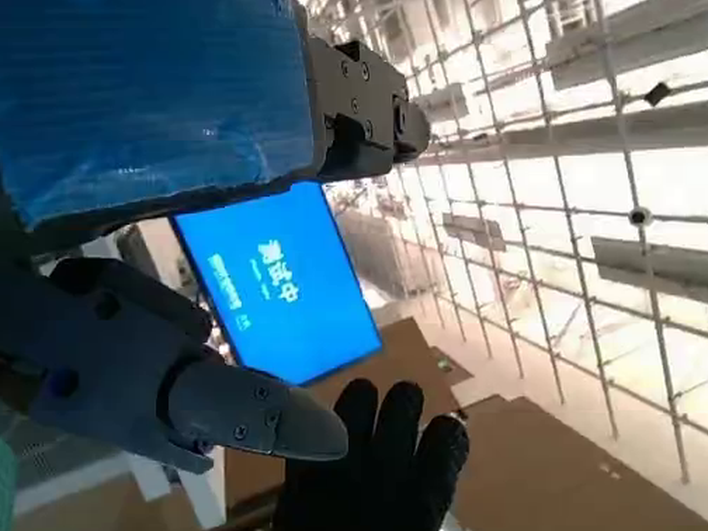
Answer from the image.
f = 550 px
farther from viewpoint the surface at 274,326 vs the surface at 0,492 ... surface at 274,326
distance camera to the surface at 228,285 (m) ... 1.198
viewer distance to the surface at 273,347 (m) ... 1.238
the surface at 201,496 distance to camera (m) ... 1.032
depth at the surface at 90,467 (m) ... 1.159
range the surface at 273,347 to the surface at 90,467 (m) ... 0.475
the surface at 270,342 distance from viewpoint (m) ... 1.235
